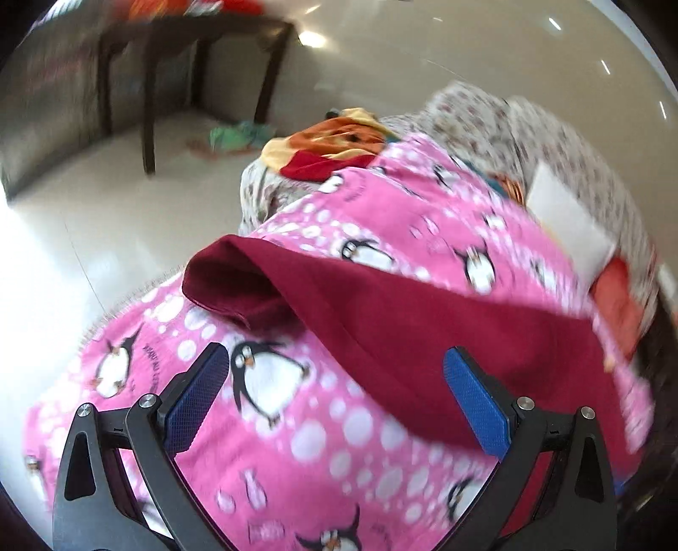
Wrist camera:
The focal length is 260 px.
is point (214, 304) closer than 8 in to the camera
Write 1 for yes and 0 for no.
1
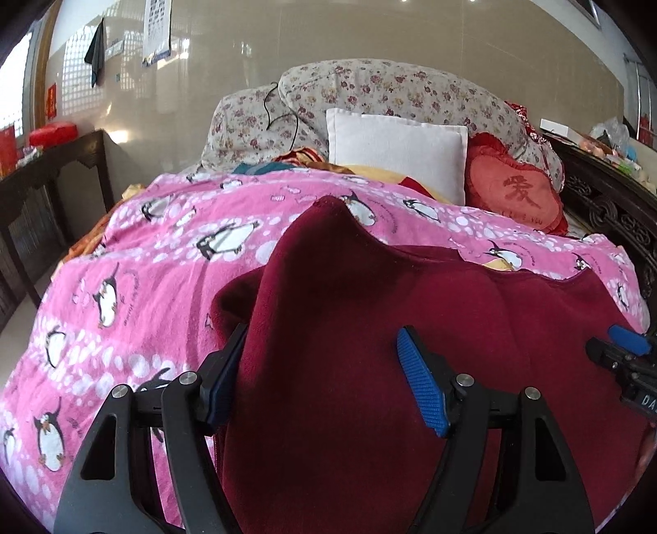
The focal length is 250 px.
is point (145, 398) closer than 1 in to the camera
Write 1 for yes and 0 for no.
0
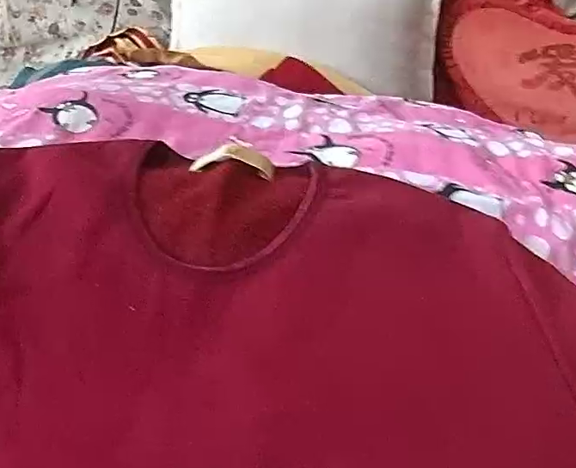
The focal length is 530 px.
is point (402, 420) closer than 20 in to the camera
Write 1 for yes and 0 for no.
1
